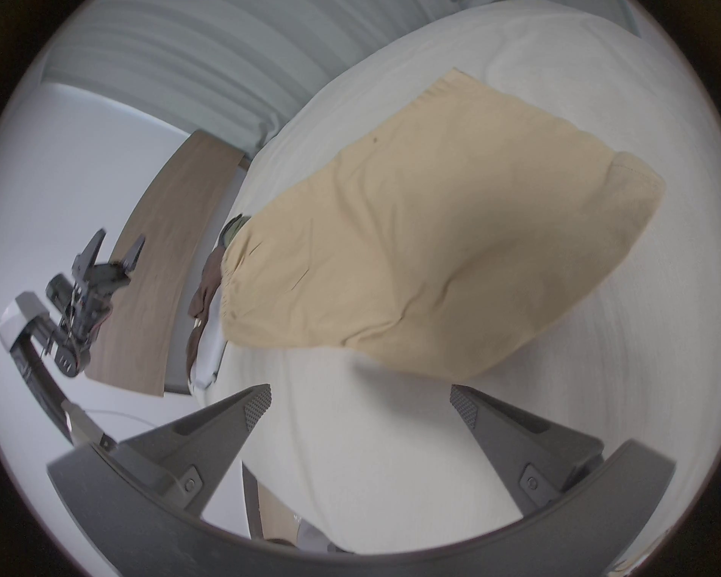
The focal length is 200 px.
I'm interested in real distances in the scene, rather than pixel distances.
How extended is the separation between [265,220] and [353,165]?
164 millimetres

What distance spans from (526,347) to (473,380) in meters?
0.035

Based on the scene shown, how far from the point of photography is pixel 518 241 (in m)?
0.100

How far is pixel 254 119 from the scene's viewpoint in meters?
0.868

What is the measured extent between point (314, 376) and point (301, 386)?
24 mm

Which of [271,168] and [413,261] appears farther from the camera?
[271,168]

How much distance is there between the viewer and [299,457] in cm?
15.8

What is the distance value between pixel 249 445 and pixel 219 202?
121.7cm

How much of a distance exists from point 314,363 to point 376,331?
0.255 ft

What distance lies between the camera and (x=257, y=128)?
92.1cm

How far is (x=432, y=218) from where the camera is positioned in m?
0.141

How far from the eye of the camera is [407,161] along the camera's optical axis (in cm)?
16.1

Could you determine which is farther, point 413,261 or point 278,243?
point 278,243

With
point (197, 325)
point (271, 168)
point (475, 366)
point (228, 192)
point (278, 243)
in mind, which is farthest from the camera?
point (228, 192)

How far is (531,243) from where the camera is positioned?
0.308ft

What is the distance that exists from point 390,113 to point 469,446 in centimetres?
37.6

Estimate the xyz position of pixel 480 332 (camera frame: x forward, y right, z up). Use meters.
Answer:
(0.103, 0.071, -0.026)

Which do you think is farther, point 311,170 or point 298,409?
point 311,170

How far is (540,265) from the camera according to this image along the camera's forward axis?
89mm

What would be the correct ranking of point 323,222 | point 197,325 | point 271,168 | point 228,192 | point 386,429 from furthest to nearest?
point 228,192
point 271,168
point 197,325
point 323,222
point 386,429

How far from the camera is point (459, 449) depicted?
0.088 metres

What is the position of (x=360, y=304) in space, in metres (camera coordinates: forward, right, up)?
(0.165, 0.000, -0.013)

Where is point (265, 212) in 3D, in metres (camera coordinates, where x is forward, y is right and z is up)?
(0.282, -0.151, 0.121)
